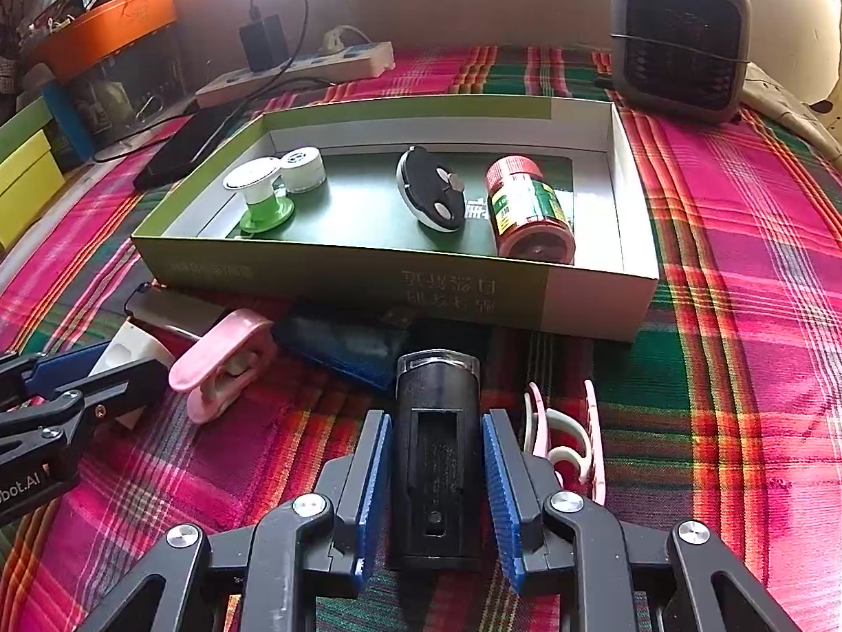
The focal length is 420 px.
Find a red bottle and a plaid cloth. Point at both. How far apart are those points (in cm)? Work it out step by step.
Red bottle: pixel (532, 210), depth ≈ 15.7 cm
Plaid cloth: pixel (779, 337), depth ≈ 14.0 cm
Gap in the image plane ≈ 12.5 cm
Depth gap = 15.7 - 14.0 = 1.7 cm
Straight-line distance = √(gap in the image plane² + depth gap²) = √(12.5² + 1.7²) = 12.6 cm
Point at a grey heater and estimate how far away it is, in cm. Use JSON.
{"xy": [679, 41], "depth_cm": 23.6}
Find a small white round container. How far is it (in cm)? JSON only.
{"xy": [306, 170], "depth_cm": 23.5}
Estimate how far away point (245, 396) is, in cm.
15.4
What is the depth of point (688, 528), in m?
0.065
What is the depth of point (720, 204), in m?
0.201
